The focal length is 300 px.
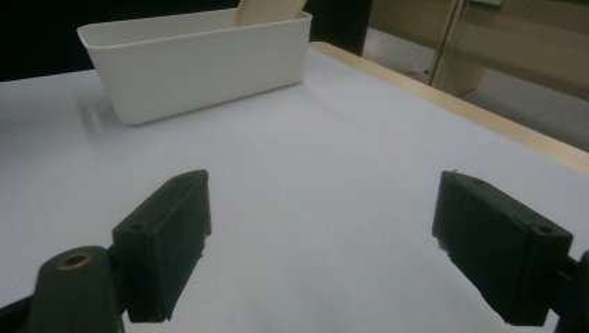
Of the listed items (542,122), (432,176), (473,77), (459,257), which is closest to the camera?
(459,257)

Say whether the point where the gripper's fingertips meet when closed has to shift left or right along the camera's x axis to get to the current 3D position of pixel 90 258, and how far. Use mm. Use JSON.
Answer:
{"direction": "left", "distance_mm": 49}

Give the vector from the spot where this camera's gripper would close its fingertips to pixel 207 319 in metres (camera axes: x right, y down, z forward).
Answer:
(-0.063, 0.090, 0.076)

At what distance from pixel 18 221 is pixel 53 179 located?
0.164 ft

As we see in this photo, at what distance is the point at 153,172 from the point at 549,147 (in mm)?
473

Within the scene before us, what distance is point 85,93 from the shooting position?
41.0 centimetres

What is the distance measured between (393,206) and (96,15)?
1.943ft

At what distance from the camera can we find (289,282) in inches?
8.25

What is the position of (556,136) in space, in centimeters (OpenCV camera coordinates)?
(145.6, -16.5, 166.2)

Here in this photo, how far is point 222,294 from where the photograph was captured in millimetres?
201

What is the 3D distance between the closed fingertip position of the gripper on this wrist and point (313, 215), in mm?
149

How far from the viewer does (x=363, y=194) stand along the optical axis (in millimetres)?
279

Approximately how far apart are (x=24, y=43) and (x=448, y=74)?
76.62 inches

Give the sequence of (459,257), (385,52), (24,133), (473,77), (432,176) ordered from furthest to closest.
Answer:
(385,52) → (473,77) → (24,133) → (432,176) → (459,257)

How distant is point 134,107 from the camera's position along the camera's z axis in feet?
1.108

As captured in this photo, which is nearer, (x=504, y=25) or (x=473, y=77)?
(x=504, y=25)

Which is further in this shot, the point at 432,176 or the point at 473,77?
the point at 473,77

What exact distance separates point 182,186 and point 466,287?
212 mm

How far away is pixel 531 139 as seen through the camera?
398 mm

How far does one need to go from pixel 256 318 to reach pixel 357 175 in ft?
0.541

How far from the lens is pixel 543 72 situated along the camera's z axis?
1.350 m

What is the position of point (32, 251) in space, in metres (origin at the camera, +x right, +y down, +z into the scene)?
(-0.193, 0.063, 0.221)

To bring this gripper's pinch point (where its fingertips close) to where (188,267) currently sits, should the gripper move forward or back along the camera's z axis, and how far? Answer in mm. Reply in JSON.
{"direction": "back", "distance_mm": 34}

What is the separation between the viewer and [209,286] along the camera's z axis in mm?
205

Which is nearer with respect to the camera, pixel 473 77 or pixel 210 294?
pixel 210 294

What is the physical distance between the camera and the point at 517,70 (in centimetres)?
143.0

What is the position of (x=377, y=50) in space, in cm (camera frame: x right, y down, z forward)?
(74.1, -103.2, 267.9)
